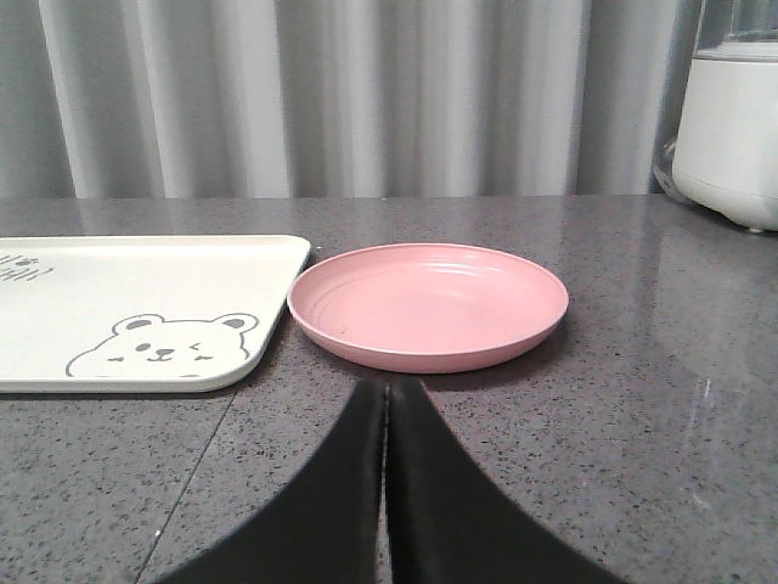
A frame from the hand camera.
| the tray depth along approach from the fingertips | 329 mm |
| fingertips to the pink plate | 336 mm |
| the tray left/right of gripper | left |
